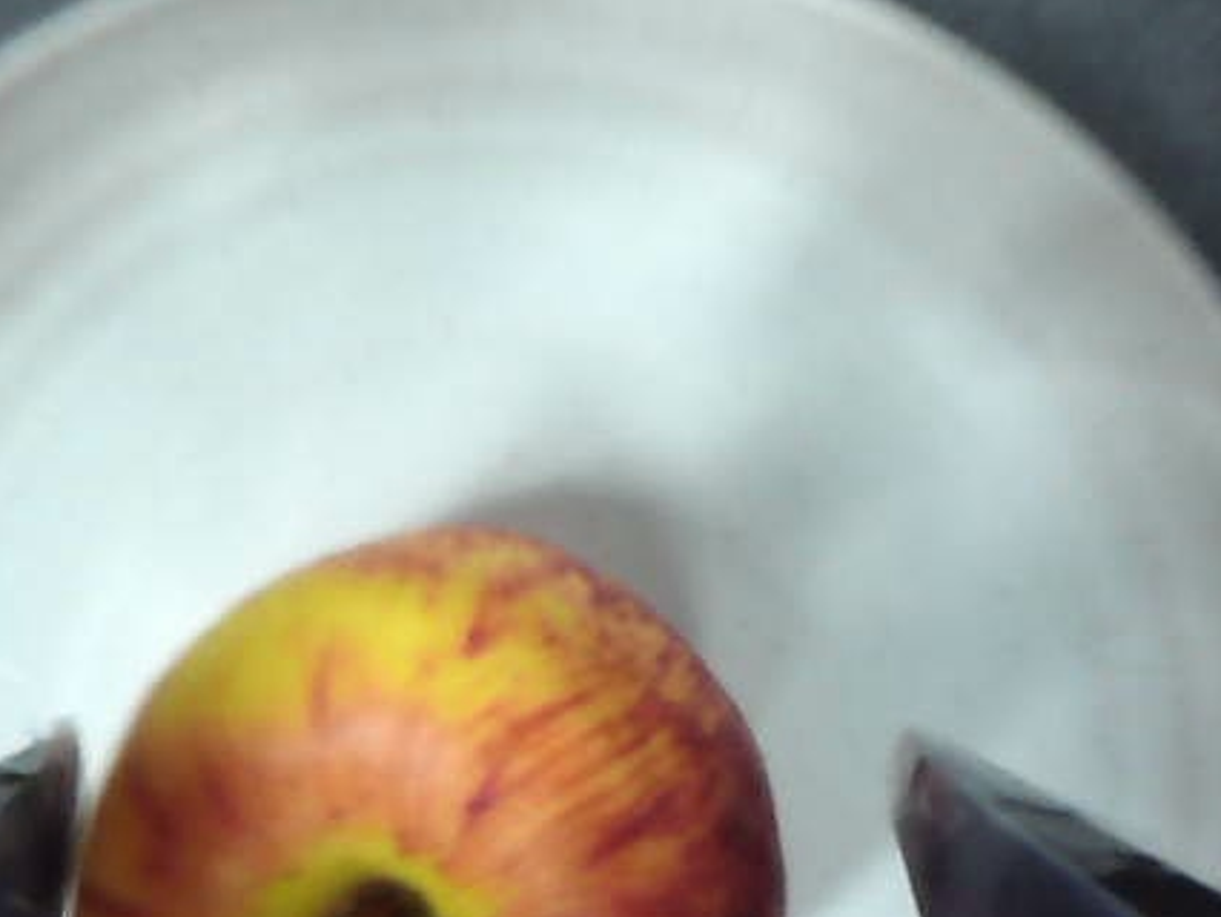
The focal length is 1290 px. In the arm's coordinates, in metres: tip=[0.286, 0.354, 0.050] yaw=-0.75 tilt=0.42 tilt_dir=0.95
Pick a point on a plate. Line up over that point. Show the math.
Plate: pixel (609, 236)
Spot straight below the gripper: (494, 766)
Offset right in the picture ≈ 0.012 m
Offset up in the picture ≈ 0.066 m
Picture right, in the arm's axes = (cos(yaw), sin(yaw)) = (cos(-0.75), sin(-0.75)) = (0.732, -0.682)
Picture up, in the arm's axes = (-sin(yaw), cos(yaw)) = (0.682, 0.732)
Move = offset right × picture right + offset up × picture up = 0.012 × (0.732, -0.682) + 0.066 × (0.682, 0.732) = (0.054, 0.040) m
New position = tip + move = (0.286, 0.354) + (0.054, 0.040) = (0.340, 0.394) m
Distance to move = √(0.054² + 0.040²) = 0.067 m
Lined up already (within 0.02 m)? 0.067 ≥ 0.02, so no
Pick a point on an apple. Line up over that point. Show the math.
Apple: pixel (431, 843)
Spot straight below the gripper: (494, 766)
Offset right in the picture ≈ -0.004 m
Offset up in the picture ≈ -0.002 m
Picture right, in the arm's axes = (cos(yaw), sin(yaw)) = (cos(-0.75), sin(-0.75)) = (0.732, -0.682)
Picture up, in the arm's axes = (-sin(yaw), cos(yaw)) = (0.682, 0.732)
Move = offset right × picture right + offset up × picture up = -0.004 × (0.732, -0.682) + (-0.002) × (0.682, 0.732) = (-0.004, 0.001) m
New position = tip + move = (0.286, 0.354) + (-0.004, 0.001) = (0.282, 0.355) m
Distance to move = √((-0.004)² + 0.001²) = 0.004 m
Lined up already (within 0.02 m)? 0.004 < 0.02, so yes
